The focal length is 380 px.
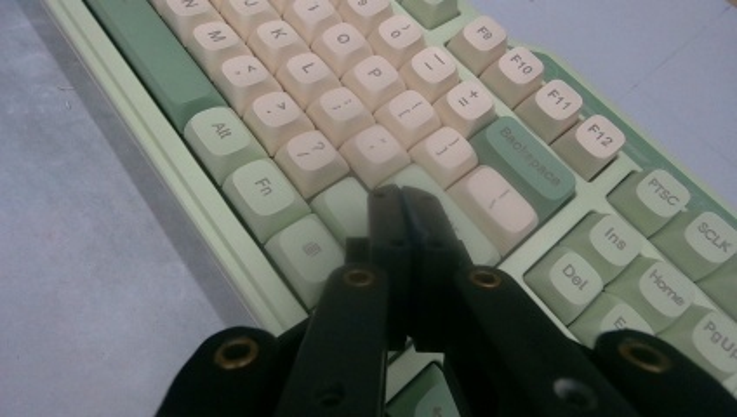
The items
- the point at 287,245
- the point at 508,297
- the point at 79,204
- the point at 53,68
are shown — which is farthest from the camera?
the point at 53,68

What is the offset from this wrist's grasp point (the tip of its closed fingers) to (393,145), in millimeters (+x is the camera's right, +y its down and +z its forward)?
(0, -27, 9)

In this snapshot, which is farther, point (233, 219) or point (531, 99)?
point (531, 99)

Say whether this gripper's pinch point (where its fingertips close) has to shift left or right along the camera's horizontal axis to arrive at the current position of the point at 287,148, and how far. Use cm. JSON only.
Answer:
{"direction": "left", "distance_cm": 3.3}

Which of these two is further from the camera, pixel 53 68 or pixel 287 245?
pixel 53 68

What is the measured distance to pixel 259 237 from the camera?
0.358ft

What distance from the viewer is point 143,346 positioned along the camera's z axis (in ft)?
0.364

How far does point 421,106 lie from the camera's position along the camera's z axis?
0.130 meters

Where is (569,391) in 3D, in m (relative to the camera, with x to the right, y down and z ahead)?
(0.026, 0.024, 0.049)

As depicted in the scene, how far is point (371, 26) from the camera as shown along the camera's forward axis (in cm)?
14.3

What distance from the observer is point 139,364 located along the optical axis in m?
0.109

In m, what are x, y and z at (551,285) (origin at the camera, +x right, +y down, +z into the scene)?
(0.054, 0.023, 0.111)

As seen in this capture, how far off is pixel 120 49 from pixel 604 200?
0.579 feet

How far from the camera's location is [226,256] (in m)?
0.108

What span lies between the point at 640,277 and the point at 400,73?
10.2cm

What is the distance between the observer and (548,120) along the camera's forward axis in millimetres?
133

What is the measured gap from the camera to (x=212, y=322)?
0.385 feet

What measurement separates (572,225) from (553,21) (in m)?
0.158

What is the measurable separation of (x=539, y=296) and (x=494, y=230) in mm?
24

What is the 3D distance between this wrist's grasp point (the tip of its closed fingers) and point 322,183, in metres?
0.026

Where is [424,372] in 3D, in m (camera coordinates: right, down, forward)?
(0.015, 0.042, 0.097)

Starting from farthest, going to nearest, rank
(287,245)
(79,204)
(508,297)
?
(79,204), (287,245), (508,297)

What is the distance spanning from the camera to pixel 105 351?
0.109 meters

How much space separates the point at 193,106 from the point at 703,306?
170 mm

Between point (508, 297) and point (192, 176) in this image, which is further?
point (192, 176)

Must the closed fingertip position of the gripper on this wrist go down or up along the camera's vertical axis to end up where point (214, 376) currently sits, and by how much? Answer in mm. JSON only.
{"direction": "down", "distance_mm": 17}

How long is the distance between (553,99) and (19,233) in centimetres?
18.3
